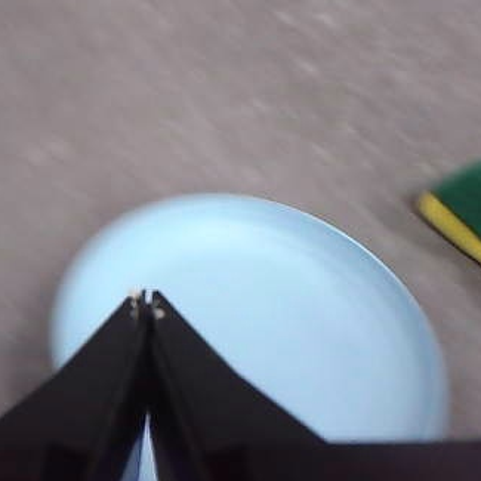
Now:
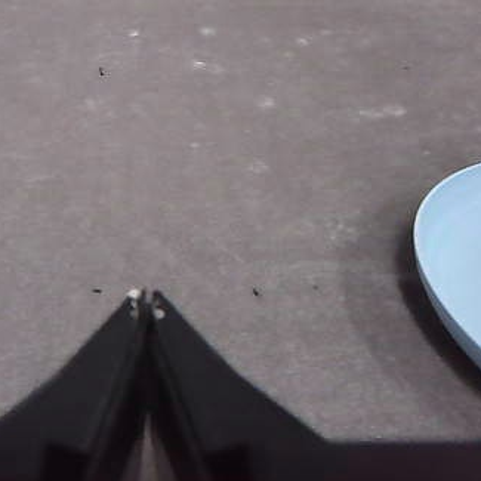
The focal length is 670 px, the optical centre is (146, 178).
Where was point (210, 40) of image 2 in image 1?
out of view
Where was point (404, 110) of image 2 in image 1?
[67, 145]
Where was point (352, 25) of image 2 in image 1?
[20, 29]
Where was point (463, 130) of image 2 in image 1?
[116, 159]
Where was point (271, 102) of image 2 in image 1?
out of view
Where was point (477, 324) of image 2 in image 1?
hidden
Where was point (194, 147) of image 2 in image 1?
out of view
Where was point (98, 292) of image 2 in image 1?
out of view
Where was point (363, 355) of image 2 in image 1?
hidden
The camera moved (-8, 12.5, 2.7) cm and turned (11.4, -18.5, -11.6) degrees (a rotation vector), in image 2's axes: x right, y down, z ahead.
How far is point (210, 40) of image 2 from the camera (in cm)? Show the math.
Same point in image 1: out of view, so can't triangulate
Estimated depth ≈ 57.2 cm
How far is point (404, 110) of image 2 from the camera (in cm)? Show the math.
Same point in image 1: (67, 145)
Lens distortion: small
With the camera's turn undone = (67, 145) rotated by (-11.4, 18.5, 11.6) degrees = (280, 287)
Shift in y = 287 − 110 = 177 px
Pixels from centre = 287 − 178 = 109 px
Depth = (focal length × move down − pixels from centre × move ahead) / shift = (670 × 12.5 − 109 × 2.7) / 177 = (8375 − 294.3) / 177 = 8080.7 / 177 = 45.7 cm
